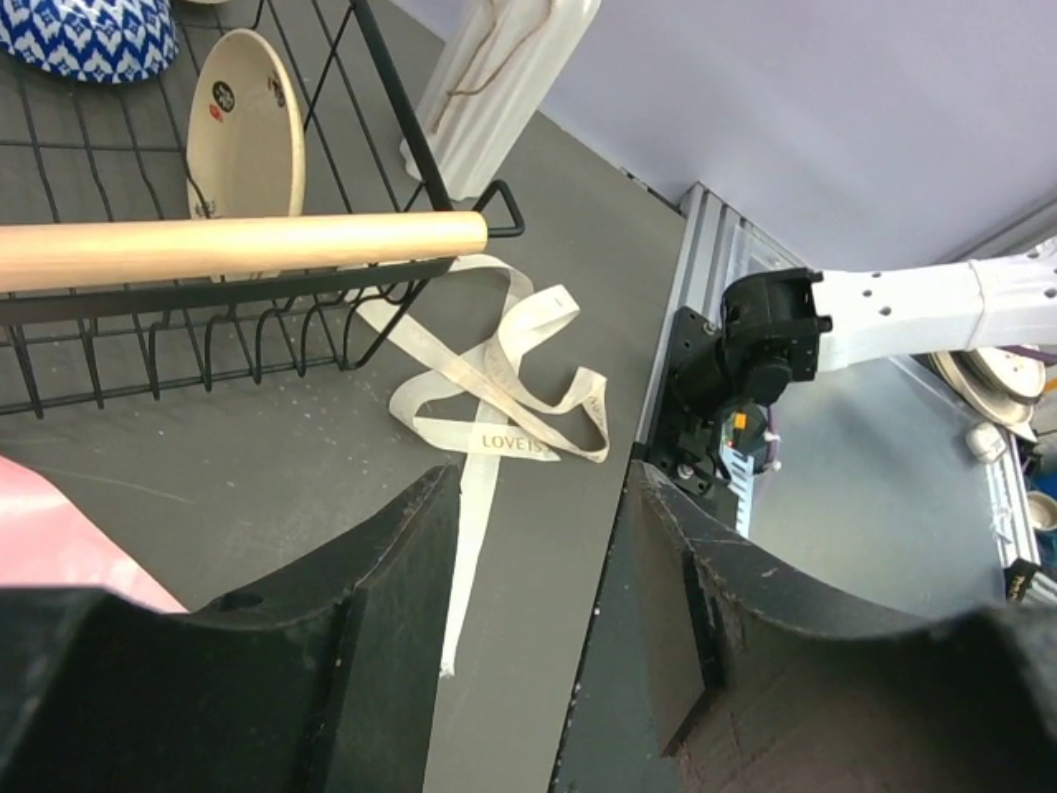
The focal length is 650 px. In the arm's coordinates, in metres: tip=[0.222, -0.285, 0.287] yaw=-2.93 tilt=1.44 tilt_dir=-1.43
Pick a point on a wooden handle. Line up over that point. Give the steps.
Wooden handle: pixel (63, 255)
Spot straight below the gripper: (318, 659)
Offset right in the image ≈ -0.125 m
Offset up in the image ≈ 0.071 m
Image right, in the arm's axes = (cos(yaw), sin(yaw)) = (cos(-2.93), sin(-2.93)) = (-0.978, -0.210)
Image up, in the arm's axes = (-sin(yaw), cos(yaw)) = (0.210, -0.978)
Move = offset right · image right + offset up · image up = -0.125 · (-0.978, -0.210) + 0.071 · (0.210, -0.978) = (0.137, -0.043) m
Target = tip + move = (0.222, -0.285) + (0.137, -0.043) = (0.359, -0.328) m
Distance to move = √(0.137² + (-0.043)²) = 0.144 m
Lined up already (within 0.02 m)? 0.144 ≥ 0.02, so no
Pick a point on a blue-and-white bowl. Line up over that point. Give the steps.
Blue-and-white bowl: pixel (108, 42)
Spot straight below the gripper: (318, 659)
Offset right in the image ≈ -0.203 m
Offset up in the image ≈ 0.334 m
Image right, in the arm's axes = (cos(yaw), sin(yaw)) = (cos(-2.93), sin(-2.93)) = (-0.978, -0.210)
Image up, in the arm's axes = (-sin(yaw), cos(yaw)) = (0.210, -0.978)
Move = offset right · image right + offset up · image up = -0.203 · (-0.978, -0.210) + 0.334 · (0.210, -0.978) = (0.269, -0.284) m
Target = tip + move = (0.222, -0.285) + (0.269, -0.284) = (0.491, -0.569) m
Distance to move = √(0.269² + (-0.284)²) = 0.391 m
Lined up already (within 0.02 m)? 0.391 ≥ 0.02, so no
